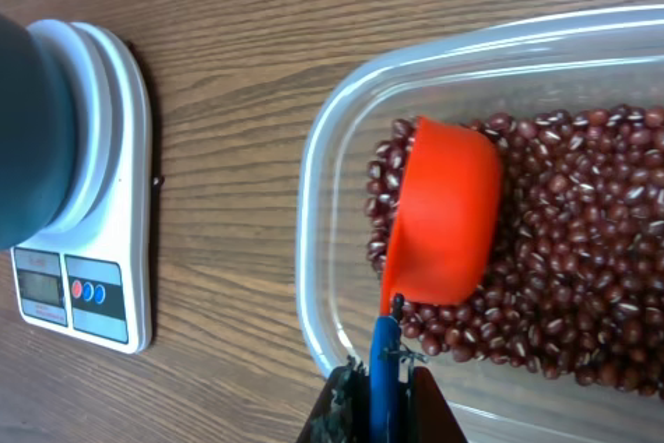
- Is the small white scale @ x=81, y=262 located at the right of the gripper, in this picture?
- no
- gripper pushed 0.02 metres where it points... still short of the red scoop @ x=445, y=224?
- yes
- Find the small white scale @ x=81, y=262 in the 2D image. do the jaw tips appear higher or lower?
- lower
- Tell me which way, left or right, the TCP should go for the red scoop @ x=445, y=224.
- right
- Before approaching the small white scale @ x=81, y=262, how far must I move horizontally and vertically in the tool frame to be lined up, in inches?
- left 9 inches; down 3 inches
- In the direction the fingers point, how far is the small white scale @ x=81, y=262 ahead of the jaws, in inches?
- about 8 inches
